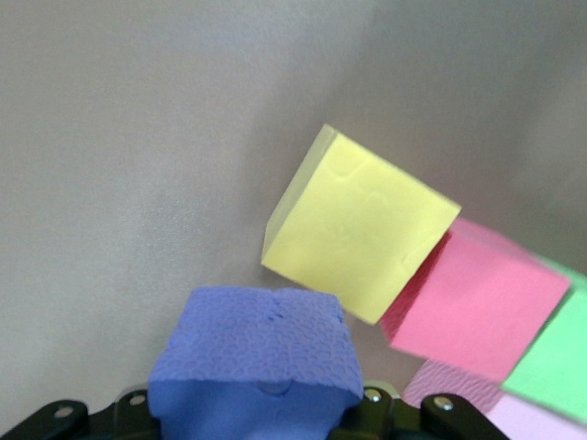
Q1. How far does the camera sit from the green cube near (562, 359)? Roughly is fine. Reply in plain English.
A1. It's roughly 18 cm from the lens.

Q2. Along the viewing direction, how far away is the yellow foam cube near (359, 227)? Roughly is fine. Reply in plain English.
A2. It's roughly 15 cm from the lens.

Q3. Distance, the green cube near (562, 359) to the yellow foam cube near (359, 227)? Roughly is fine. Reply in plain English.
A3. 12 cm

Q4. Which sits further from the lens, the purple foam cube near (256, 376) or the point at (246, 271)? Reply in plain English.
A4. The point at (246, 271) is deeper.

